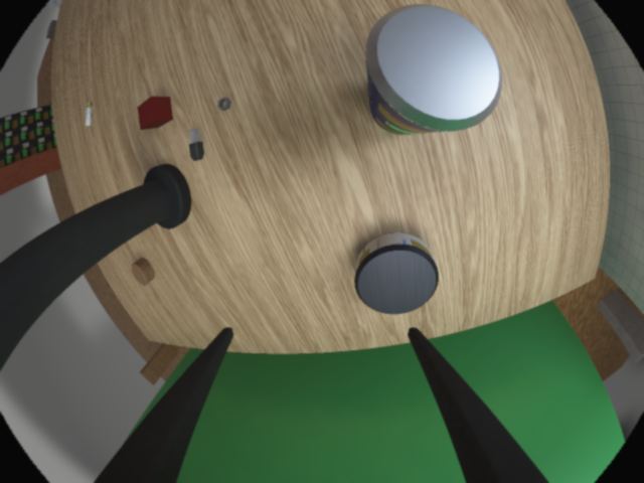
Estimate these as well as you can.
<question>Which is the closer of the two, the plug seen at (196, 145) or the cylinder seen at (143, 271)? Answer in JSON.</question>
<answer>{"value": "plug"}</answer>
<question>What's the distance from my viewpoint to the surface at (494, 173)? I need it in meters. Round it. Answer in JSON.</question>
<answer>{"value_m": 0.17}</answer>
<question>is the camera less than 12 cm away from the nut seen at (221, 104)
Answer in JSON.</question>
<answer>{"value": false}</answer>
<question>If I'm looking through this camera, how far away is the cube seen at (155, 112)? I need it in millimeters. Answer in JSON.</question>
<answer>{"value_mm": 182}</answer>
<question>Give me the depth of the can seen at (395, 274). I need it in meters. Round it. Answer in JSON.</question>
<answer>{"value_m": 0.20}</answer>
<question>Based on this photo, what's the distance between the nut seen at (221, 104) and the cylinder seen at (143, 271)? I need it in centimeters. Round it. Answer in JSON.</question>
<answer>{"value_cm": 32}</answer>
